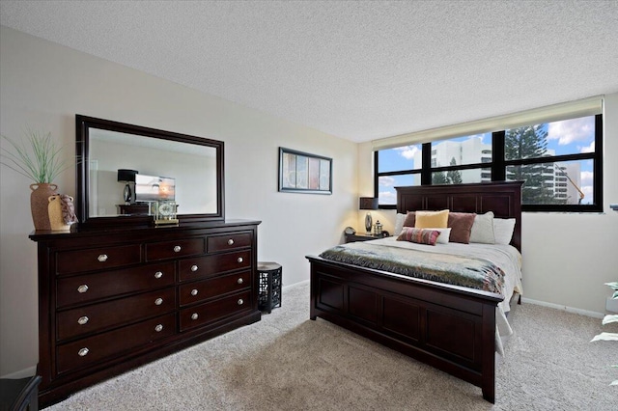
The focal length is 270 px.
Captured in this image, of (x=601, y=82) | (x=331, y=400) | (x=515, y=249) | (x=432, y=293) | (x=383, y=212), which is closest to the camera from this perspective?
(x=331, y=400)

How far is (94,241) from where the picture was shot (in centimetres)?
182

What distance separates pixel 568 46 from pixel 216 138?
10.5ft

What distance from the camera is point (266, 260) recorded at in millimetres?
3508

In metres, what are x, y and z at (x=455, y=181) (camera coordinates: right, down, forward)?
(2.27, -0.37, 4.15)

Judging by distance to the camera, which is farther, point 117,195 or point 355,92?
point 355,92

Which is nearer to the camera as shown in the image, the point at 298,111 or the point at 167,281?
the point at 167,281

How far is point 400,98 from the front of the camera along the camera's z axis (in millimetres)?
3045

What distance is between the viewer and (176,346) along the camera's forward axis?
220 centimetres

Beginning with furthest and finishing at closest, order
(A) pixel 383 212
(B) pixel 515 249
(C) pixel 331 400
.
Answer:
(A) pixel 383 212 > (B) pixel 515 249 > (C) pixel 331 400

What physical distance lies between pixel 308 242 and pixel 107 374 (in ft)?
9.00

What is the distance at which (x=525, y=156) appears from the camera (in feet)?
11.6

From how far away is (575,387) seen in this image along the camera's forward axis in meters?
1.78

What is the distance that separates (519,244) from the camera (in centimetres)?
340

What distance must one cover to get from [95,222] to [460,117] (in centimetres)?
428

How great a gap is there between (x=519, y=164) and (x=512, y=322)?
204cm

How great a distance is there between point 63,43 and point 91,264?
1.71 m

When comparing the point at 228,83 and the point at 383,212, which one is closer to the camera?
the point at 228,83

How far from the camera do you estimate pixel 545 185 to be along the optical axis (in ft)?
11.1

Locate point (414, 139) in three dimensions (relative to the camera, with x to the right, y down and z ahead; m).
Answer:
(1.74, -1.09, 4.40)

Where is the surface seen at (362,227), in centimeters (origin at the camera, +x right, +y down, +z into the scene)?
(104, 42, 517)

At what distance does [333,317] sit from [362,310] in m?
0.36

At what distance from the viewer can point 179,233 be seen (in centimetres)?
222
